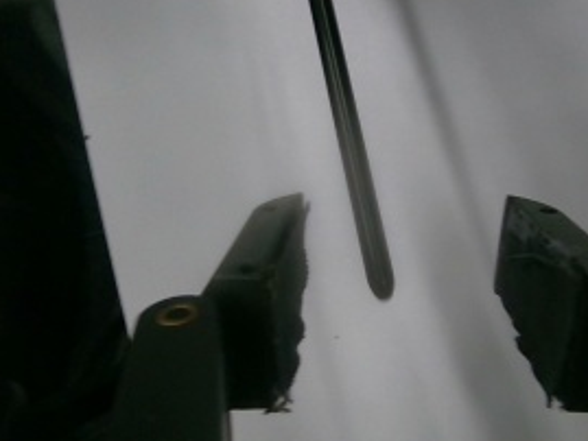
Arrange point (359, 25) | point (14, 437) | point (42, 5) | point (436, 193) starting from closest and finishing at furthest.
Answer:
1. point (14, 437)
2. point (436, 193)
3. point (359, 25)
4. point (42, 5)

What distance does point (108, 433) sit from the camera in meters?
0.05

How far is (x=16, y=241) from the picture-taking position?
0.24 metres

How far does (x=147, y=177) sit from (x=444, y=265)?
0.464 feet

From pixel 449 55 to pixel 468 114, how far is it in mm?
29

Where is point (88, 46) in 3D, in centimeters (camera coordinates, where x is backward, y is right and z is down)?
(-25.8, -10.5, -9.0)

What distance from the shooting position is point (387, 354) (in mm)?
183

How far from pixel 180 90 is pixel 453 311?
0.531 feet

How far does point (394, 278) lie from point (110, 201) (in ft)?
0.45

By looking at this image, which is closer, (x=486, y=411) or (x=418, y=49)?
(x=486, y=411)

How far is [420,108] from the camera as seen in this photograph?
0.20 meters

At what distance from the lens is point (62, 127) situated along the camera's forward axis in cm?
29.2

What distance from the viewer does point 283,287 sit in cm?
8.2

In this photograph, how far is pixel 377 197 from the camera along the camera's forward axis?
19.6 centimetres

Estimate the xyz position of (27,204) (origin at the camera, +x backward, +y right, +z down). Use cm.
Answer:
(-24.5, -12.7, -0.8)

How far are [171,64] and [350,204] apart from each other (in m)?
0.12

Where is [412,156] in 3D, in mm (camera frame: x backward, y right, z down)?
(-195, 50, -27)

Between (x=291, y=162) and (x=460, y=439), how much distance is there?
0.426ft

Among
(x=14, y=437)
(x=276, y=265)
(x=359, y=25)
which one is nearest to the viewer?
(x=14, y=437)

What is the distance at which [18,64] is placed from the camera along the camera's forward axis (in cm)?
28.9

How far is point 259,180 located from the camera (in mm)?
214

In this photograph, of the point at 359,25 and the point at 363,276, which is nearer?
the point at 363,276
